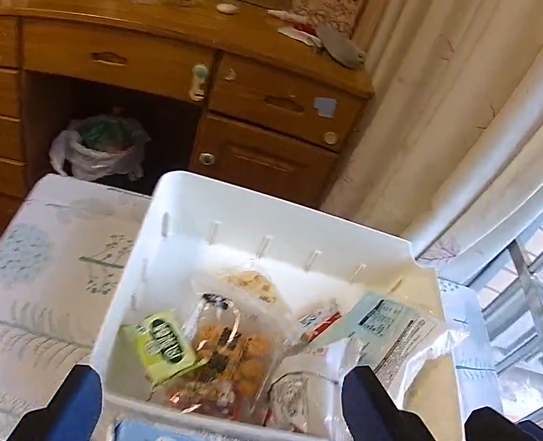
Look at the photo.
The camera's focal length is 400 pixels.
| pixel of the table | <37, 323> |
